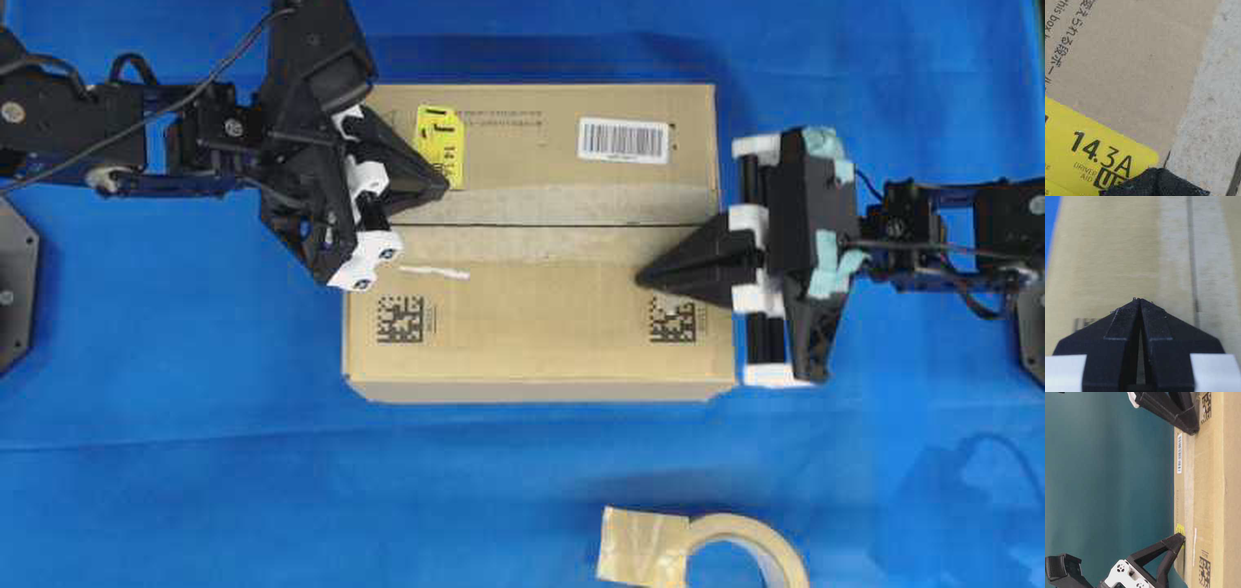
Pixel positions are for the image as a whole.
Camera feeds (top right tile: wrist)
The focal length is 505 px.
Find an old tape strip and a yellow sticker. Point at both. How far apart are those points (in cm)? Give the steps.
Old tape strip: at (1237, 90), depth: about 20.6 cm
Yellow sticker: at (1059, 156), depth: about 17.9 cm
Offset across the image: about 7.3 cm
Depth offset = 20.6 - 17.9 = 2.7 cm
Straight-line distance = sqrt(offset across the image^2 + depth offset^2) = sqrt(7.3^2 + 2.7^2) = 7.8 cm
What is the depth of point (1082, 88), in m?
0.187
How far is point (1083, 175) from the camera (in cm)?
17.9
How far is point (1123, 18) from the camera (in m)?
0.199
